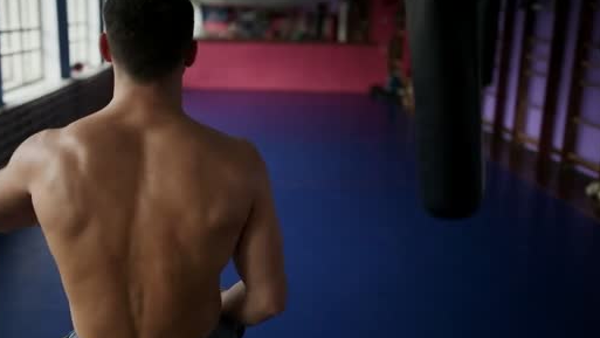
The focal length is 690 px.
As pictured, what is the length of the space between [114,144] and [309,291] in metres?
2.35

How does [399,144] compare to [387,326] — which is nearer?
[387,326]

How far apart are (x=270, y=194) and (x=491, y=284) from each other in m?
2.58

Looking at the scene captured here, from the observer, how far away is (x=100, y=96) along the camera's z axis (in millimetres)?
7897

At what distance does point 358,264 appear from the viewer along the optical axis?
364 centimetres

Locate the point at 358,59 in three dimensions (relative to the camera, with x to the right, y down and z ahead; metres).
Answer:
(0.97, -1.82, 11.41)

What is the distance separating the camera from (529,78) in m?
7.00

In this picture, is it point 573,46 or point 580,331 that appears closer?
point 580,331

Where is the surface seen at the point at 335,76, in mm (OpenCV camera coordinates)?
(583, -1539, 11482)

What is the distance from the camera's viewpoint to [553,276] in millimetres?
3546

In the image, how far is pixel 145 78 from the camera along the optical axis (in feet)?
3.51

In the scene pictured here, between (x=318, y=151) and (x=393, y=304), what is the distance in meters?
3.50

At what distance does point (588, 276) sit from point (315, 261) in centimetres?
140

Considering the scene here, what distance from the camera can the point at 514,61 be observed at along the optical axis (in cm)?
736

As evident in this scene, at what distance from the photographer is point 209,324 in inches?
45.5

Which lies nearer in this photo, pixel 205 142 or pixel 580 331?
pixel 205 142

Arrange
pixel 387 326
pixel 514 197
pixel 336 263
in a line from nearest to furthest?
pixel 387 326 → pixel 336 263 → pixel 514 197

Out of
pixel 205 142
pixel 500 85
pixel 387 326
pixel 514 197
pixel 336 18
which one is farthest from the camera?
pixel 336 18

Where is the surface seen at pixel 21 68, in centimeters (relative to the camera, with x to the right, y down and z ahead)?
(-248, -90, 609)

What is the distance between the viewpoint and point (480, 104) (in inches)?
62.8

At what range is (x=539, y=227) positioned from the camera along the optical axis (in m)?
4.37

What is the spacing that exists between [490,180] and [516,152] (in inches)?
51.5

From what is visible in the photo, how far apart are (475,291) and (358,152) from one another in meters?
3.31
